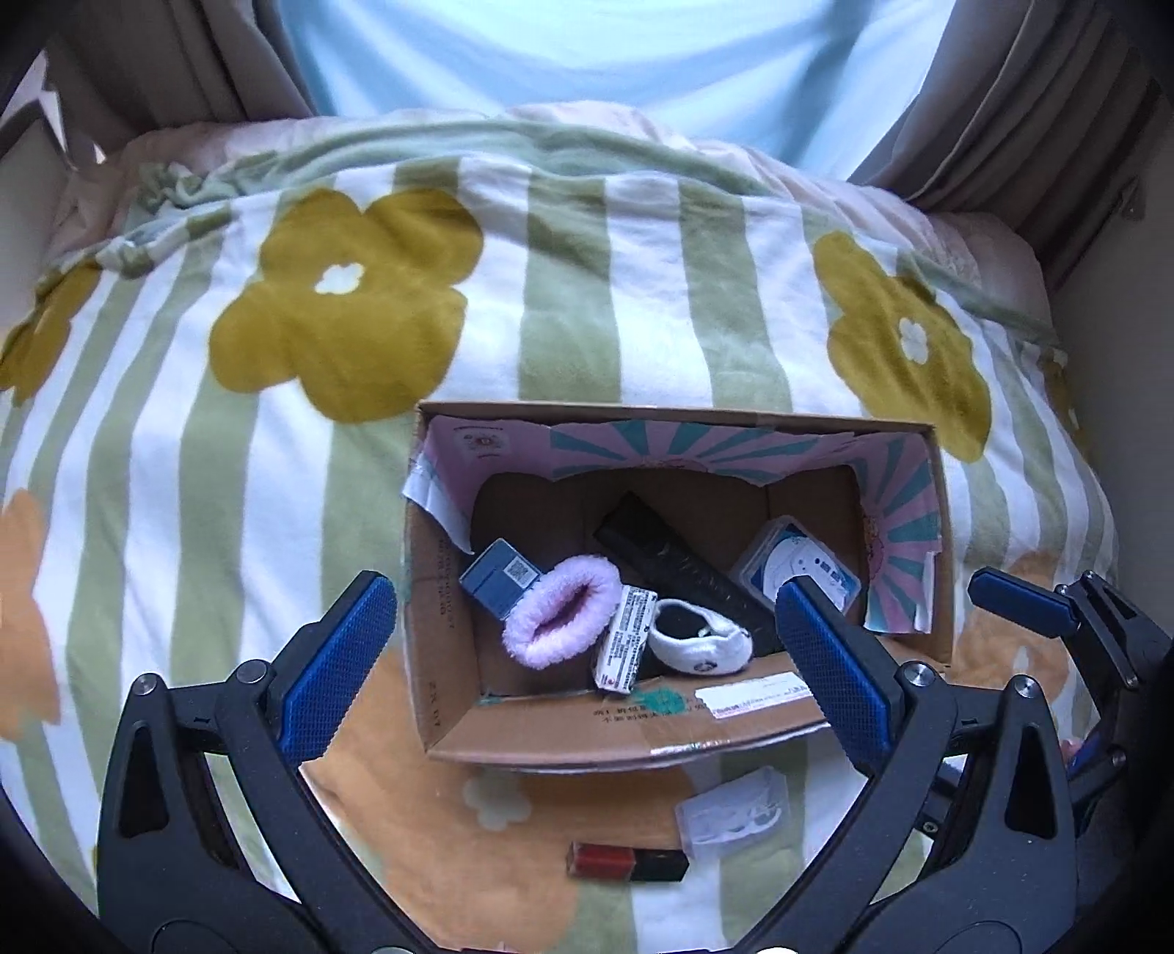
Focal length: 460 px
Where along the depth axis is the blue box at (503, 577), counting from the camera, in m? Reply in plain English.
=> The depth of the blue box at (503, 577) is 0.231 m.
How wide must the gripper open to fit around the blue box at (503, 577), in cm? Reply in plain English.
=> The span of the blue box at (503, 577) from edge to edge is 3.3 cm.
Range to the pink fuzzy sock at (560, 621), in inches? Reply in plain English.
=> The pink fuzzy sock at (560, 621) lies at roughly 8.9 in from the camera.
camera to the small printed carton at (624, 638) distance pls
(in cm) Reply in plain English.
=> The small printed carton at (624, 638) appears at a camera distance of 22.4 cm.
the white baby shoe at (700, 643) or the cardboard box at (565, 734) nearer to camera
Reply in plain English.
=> Looking at the white baby shoe at (700, 643) and the cardboard box at (565, 734), the camera sits closer to the cardboard box.
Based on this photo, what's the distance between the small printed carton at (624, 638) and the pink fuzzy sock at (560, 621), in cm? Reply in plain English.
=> The estimated distance from the pink fuzzy sock at (560, 621) to the small printed carton at (624, 638) is 3.5 cm.
